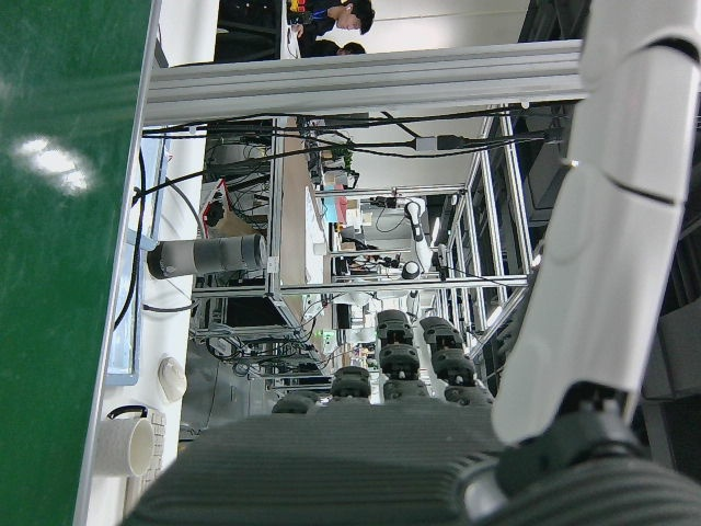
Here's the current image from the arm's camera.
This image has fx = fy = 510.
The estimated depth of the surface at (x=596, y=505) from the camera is 8 cm.
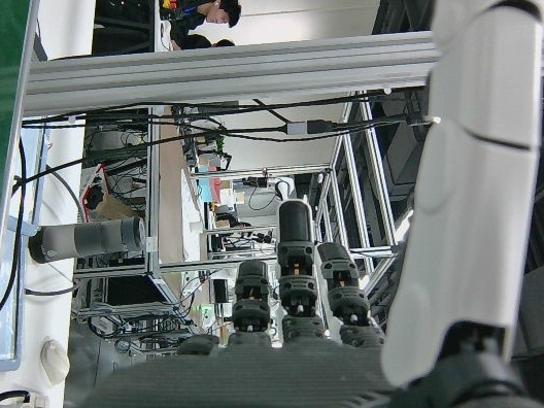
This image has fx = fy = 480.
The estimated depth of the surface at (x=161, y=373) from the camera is 11 cm.
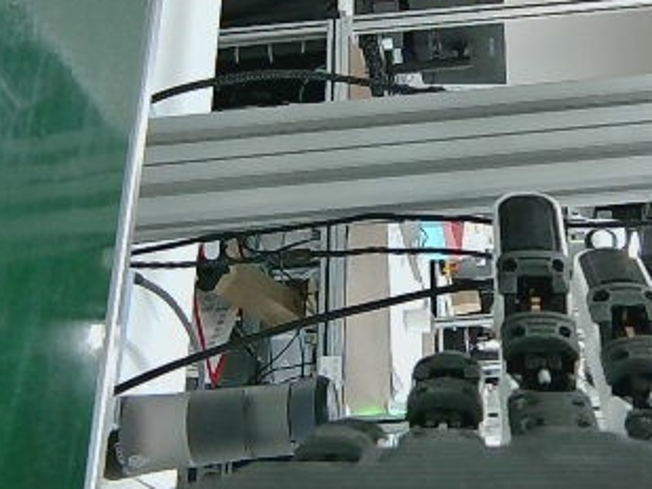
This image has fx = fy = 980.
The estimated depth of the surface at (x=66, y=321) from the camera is 29 cm.
